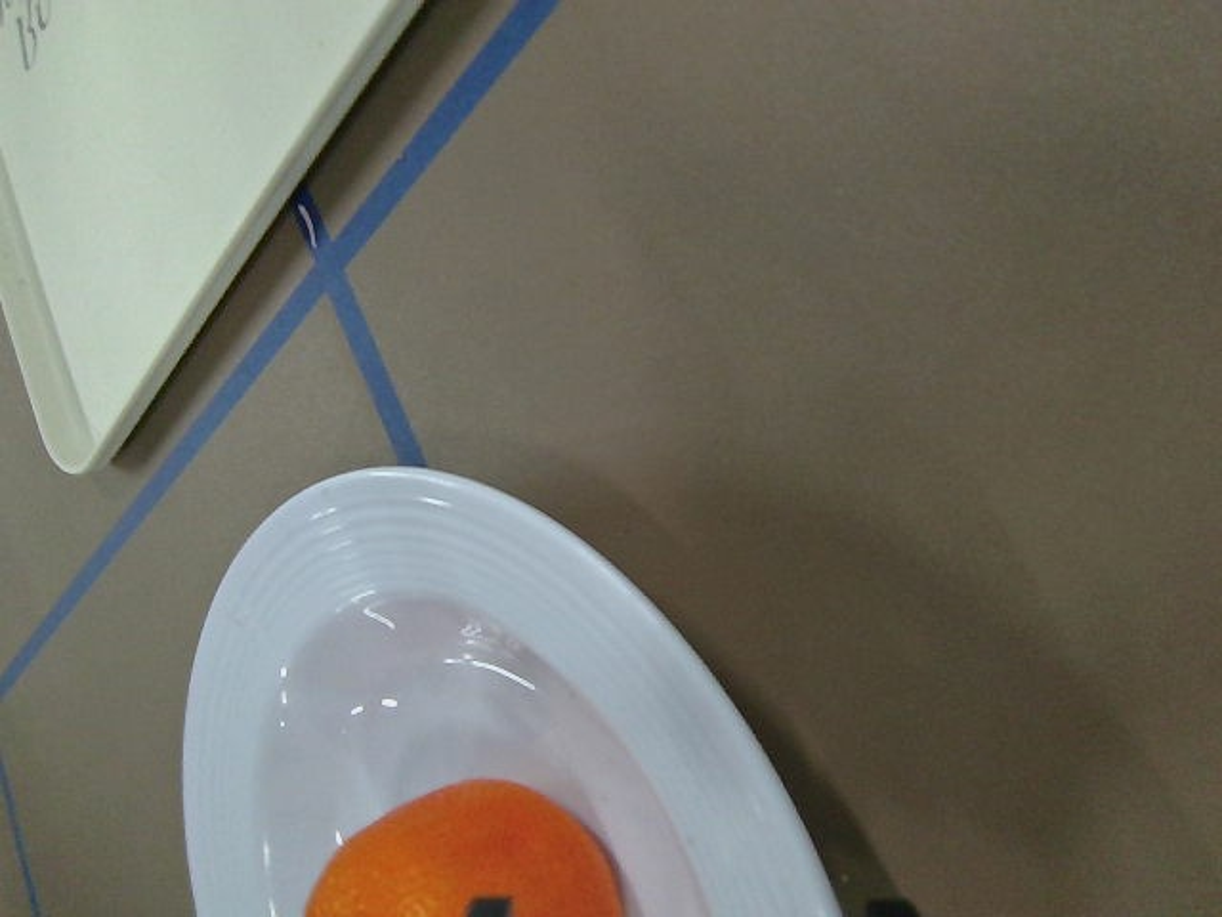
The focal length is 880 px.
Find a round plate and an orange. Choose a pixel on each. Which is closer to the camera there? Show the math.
Round plate: at (247, 669), depth ≈ 24.7 cm
Orange: at (459, 851), depth ≈ 17.8 cm
Comparison: 17.8 < 24.7
Closer: orange
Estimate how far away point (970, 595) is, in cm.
15.8
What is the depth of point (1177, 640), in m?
0.139
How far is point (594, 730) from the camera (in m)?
0.194
